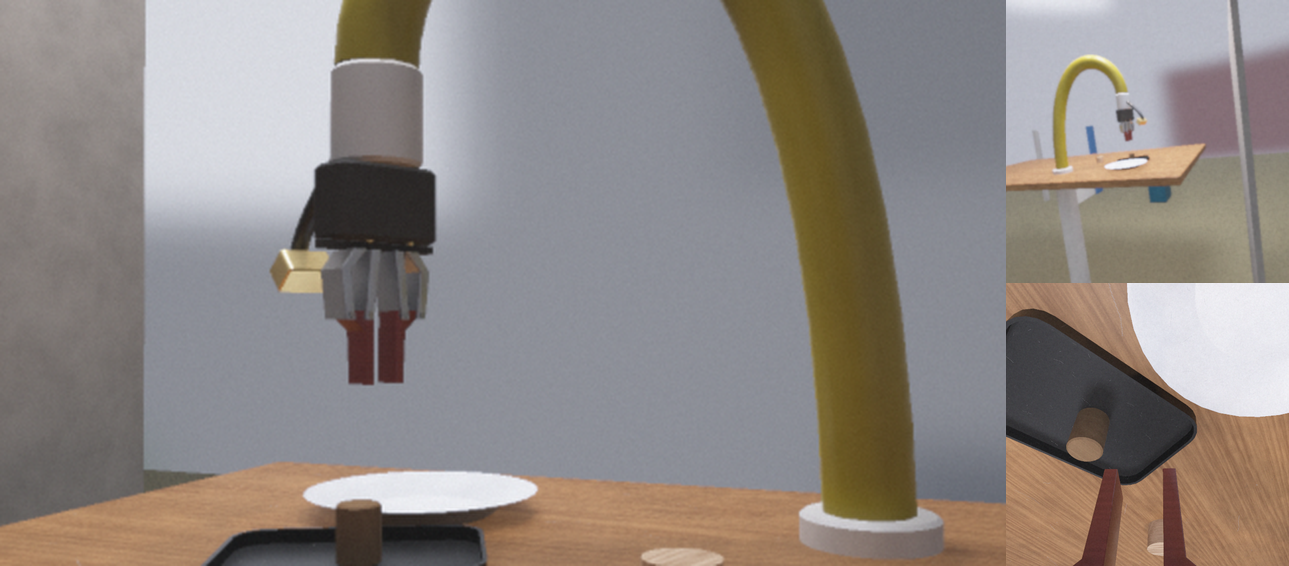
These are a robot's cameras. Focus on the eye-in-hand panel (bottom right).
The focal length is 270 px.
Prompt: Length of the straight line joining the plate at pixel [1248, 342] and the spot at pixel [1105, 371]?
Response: 10.4 cm

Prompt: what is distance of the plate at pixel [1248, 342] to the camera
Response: 18.3 cm

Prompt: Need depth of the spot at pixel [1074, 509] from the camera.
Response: 35.0 cm

